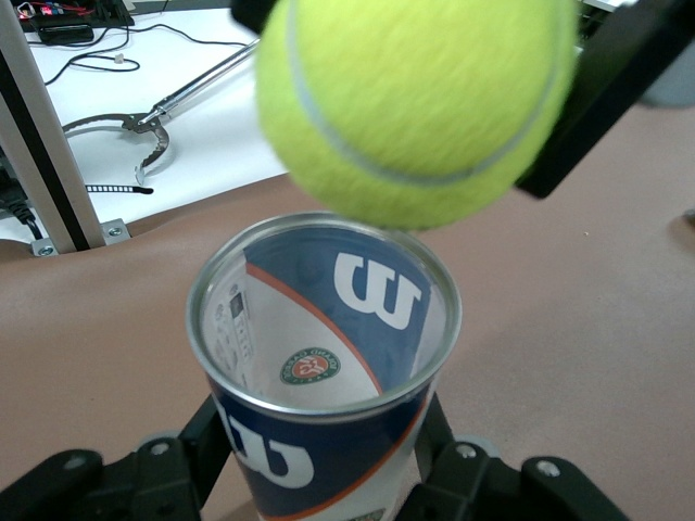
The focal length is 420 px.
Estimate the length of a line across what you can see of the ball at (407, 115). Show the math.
Physical span ≈ 6.1 cm
Opposite edges: (260, 115), (557, 115)
Apparent span = 557 − 260 = 297 px
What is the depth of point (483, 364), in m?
0.36
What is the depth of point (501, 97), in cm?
7.5
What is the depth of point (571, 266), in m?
0.46
